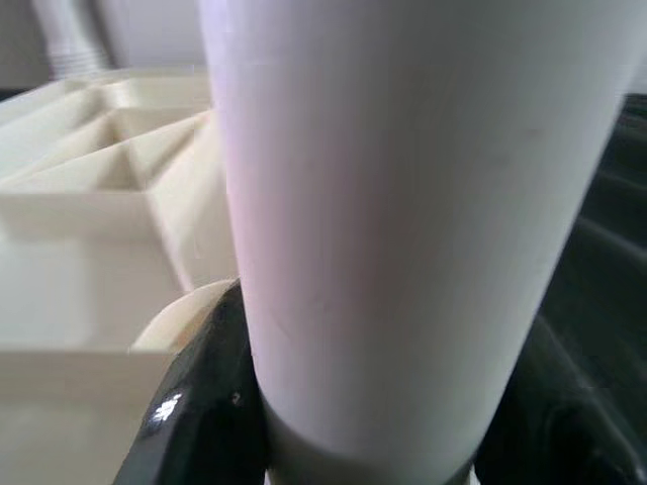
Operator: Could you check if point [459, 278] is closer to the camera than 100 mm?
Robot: Yes.
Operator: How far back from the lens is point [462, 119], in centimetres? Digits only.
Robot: 4.2
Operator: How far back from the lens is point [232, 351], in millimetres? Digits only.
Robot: 60
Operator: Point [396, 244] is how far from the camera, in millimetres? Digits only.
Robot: 49
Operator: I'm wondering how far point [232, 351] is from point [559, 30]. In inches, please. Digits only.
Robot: 2.2
